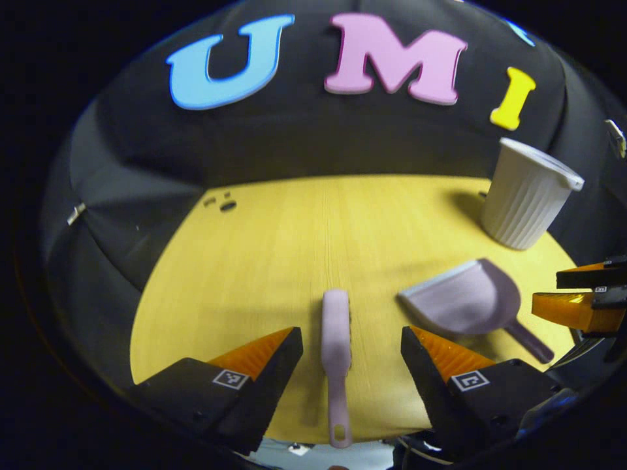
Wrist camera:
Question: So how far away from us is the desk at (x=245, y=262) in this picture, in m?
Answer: It's roughly 0.410 metres from the lens.

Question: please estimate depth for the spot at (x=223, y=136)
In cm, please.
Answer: About 52.7 centimetres from the camera.

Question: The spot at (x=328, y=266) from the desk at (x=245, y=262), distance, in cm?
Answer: Straight line: 17.0 centimetres.

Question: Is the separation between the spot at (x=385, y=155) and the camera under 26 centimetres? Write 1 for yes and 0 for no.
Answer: 0

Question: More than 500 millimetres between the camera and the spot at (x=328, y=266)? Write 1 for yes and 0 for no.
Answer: 0

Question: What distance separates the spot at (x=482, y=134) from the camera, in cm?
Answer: That's 44.0 centimetres.

